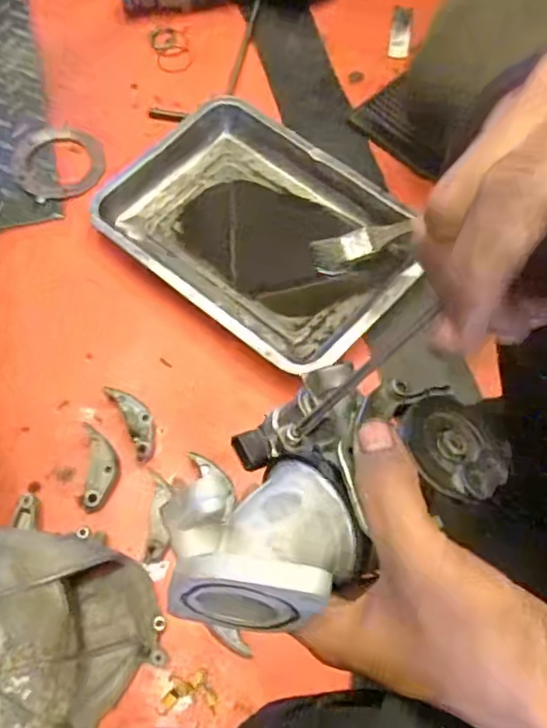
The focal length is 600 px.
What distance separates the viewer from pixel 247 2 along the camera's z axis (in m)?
0.887

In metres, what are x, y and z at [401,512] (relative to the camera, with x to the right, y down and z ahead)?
(0.043, 0.051, 0.209)

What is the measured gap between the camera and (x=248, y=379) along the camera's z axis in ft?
2.161

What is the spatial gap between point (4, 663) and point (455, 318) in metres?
0.456

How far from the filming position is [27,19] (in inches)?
35.56

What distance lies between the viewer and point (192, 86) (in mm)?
877

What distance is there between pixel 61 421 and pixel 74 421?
0.015 meters

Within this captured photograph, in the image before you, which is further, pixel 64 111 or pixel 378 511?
pixel 64 111

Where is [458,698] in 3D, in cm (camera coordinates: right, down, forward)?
(6.1, 11.2, 20.2)

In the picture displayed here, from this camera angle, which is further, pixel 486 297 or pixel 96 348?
pixel 96 348

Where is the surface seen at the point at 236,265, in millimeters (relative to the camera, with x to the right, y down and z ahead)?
(-45, -115, 722)

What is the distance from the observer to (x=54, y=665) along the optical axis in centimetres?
46.5

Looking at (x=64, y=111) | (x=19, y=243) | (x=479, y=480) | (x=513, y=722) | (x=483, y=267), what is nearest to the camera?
(x=483, y=267)

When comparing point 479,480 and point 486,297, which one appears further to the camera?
point 479,480

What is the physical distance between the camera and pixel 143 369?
664 millimetres

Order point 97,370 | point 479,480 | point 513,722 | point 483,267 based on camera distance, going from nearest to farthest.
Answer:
point 483,267 → point 513,722 → point 479,480 → point 97,370

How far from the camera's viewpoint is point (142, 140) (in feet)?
2.652

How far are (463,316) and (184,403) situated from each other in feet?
1.680

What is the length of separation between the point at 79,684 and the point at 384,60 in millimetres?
866

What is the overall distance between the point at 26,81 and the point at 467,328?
0.892 m

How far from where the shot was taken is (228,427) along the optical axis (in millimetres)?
630

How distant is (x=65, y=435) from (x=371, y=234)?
40.7 centimetres

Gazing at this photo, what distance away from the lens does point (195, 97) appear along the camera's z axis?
34.26 inches
